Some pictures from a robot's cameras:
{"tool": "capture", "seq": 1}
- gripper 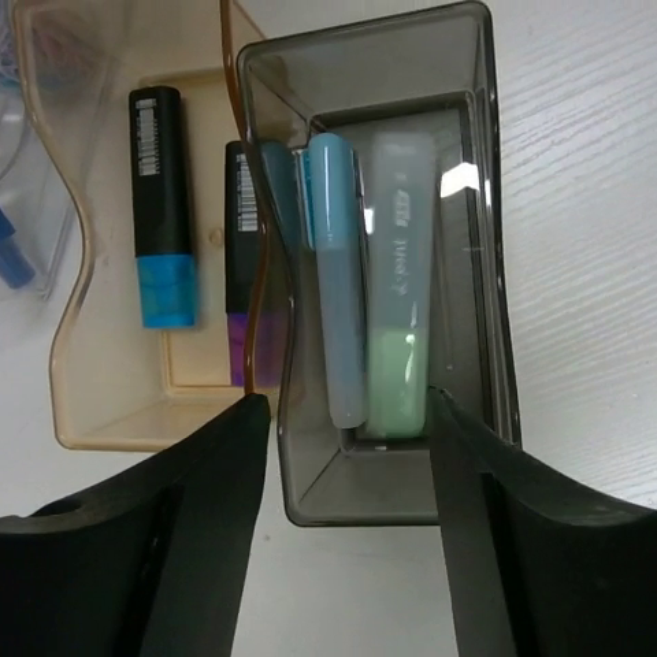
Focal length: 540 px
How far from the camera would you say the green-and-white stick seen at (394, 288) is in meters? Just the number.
0.227
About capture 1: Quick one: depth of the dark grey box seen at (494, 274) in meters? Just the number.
0.186
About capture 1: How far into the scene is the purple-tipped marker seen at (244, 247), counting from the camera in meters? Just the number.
0.224
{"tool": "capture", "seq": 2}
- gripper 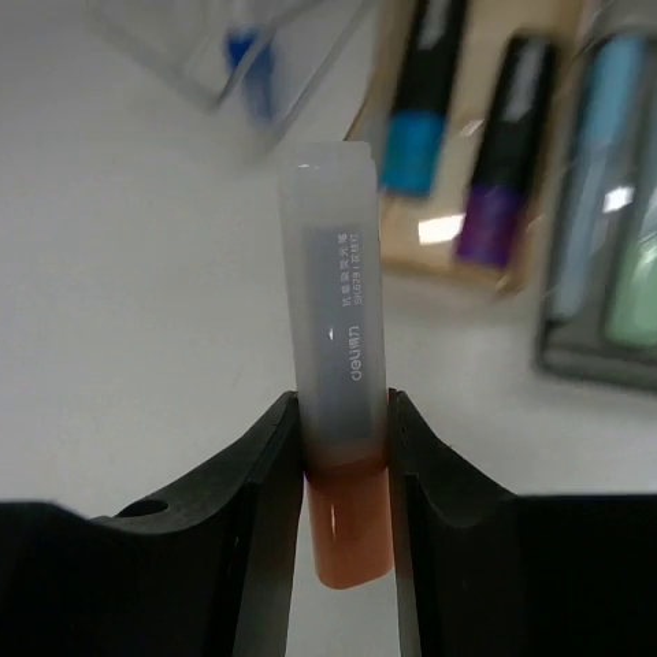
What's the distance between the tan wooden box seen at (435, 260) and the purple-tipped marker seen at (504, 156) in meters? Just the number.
0.056
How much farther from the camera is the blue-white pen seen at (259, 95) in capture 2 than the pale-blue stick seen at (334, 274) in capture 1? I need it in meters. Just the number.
0.044
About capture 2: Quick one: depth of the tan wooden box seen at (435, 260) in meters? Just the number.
0.259
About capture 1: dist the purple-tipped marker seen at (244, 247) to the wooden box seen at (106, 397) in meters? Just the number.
0.084
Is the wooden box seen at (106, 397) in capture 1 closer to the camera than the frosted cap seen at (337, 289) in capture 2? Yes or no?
No.
